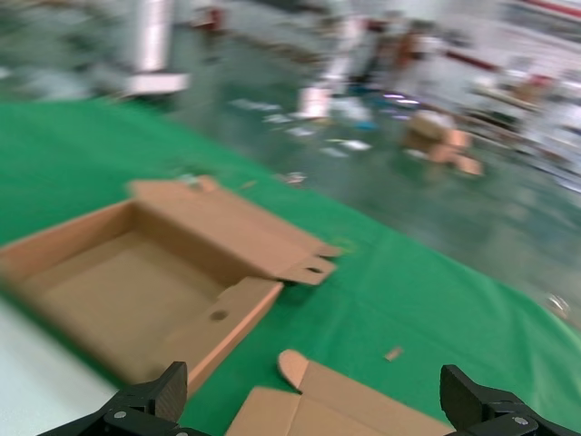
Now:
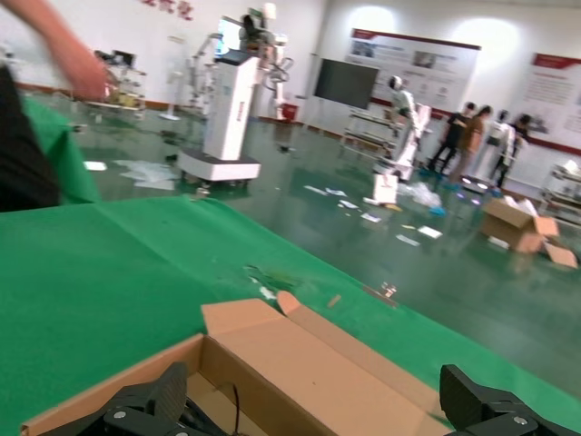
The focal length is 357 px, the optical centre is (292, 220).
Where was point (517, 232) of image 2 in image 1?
[434, 143]
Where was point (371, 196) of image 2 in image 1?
[303, 110]
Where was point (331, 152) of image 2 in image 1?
[263, 64]
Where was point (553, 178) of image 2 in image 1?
[474, 95]
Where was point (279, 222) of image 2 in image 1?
[210, 135]
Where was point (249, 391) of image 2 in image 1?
[172, 238]
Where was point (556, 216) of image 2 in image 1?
[473, 132]
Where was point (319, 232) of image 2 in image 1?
[251, 145]
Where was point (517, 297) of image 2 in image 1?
[428, 201]
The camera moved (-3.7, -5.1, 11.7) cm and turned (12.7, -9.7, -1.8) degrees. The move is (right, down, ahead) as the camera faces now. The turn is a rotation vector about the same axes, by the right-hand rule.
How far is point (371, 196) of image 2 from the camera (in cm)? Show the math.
Same point in image 1: (303, 110)
Lens distortion: small
Without the rotation = (303, 110) rotated by (-12.7, 9.7, 1.8) degrees = (365, 193)
Disparity in x = 365 − 371 = -6 px, too small to triangulate
Estimated depth ≈ 400.4 cm
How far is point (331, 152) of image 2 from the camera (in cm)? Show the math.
Same point in image 1: (263, 64)
Lens distortion: small
Without the rotation = (263, 64) rotated by (-12.7, 9.7, 1.8) degrees = (327, 151)
Disparity in x = 327 − 331 = -4 px, too small to triangulate
Estimated depth ≈ 556.2 cm
